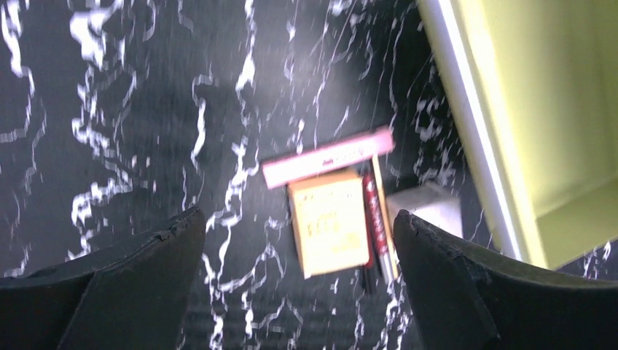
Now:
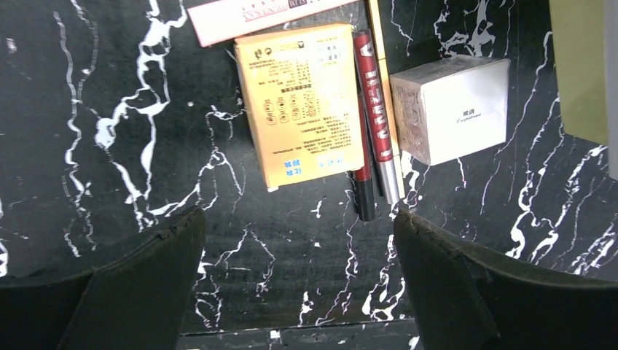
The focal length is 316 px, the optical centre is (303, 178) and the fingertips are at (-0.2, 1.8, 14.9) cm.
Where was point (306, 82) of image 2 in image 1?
[333, 211]
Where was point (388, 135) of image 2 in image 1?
[385, 238]
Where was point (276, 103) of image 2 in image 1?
[314, 224]
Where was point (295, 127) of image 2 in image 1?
[325, 237]
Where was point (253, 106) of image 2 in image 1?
[299, 225]
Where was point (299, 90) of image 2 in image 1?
[328, 216]
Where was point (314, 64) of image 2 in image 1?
[338, 202]
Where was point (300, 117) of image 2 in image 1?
[328, 231]
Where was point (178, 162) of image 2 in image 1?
[242, 255]
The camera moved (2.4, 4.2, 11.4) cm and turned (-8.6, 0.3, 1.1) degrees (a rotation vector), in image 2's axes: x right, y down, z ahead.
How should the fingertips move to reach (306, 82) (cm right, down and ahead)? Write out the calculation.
In image 1: (333, 211)
Lens distortion: small
Without the rotation = (333, 211) rotated by (8.6, -0.3, -1.1) degrees = (331, 163)
Parallax in y = 163 - 82 = 81 px
Pixels from centre = 163 - 178 = -15 px
Depth = (focal length × move down - pixels from centre × move ahead) / parallax = (316 × 4.2 - (-15) × 11.4) / 81 = (1327.2 - (-171)) / 81 = 1498.2 / 81 = 18.5 cm
Right of the camera = (x - centre x) × depth / focal length = (306 - 303) × 18.5 / 316 = 0.2 cm
Down from the camera = (y - centre y) × depth / focal length = (82 - 178) × 18.5 / 316 = -5.6 cm
From the fingertips = (right, down, depth) - fingertips = (0.2, -5.6, 18.5) - (-0.2, 1.8, 14.9) = (0.4, -7.4, 3.6) cm
Is that point where the fingertips would close? no
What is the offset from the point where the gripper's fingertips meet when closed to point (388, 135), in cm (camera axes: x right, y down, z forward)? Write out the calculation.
In image 1: (385, 238)
Lens distortion: small
Without the rotation = (385, 238) rotated by (8.6, -0.3, -1.1) degrees = (383, 188)
Parallax in y = 188 - 135 = 53 px
Pixels from centre = 188 - 178 = 10 px
Depth = (focal length × move down - pixels from centre × move ahead) / parallax = (316 × 4.2 - 10 × 11.4) / 53 = (1327.2 - 114) / 53 = 1213.2 / 53 = 22.9 cm
Right of the camera = (x - centre x) × depth / focal length = (388 - 303) × 22.9 / 316 = 6.2 cm
Down from the camera = (y - centre y) × depth / focal length = (135 - 178) × 22.9 / 316 = -3.1 cm
From the fingertips = (right, down, depth) - fingertips = (6.2, -3.1, 22.9) - (-0.2, 1.8, 14.9) = (6.4, -4.9, 8.0) cm
Is that point where the fingertips would close? no
